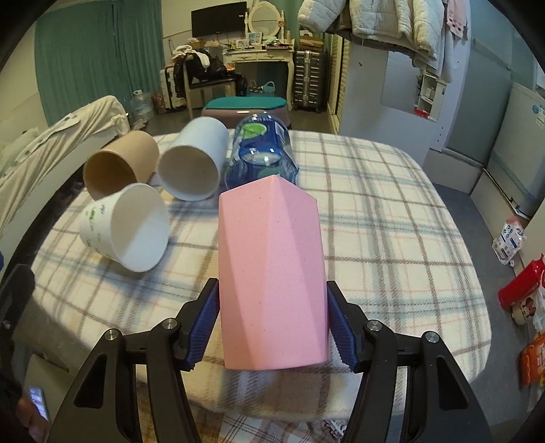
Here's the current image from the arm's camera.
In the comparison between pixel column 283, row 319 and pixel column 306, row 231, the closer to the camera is pixel column 283, row 319.
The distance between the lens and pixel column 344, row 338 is 7.4cm.
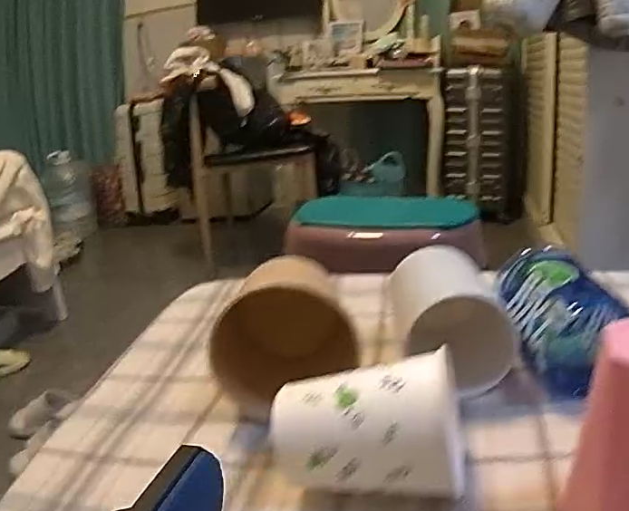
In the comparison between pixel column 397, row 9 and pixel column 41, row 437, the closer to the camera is pixel column 41, row 437.
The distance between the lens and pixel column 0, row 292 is 178.2cm.
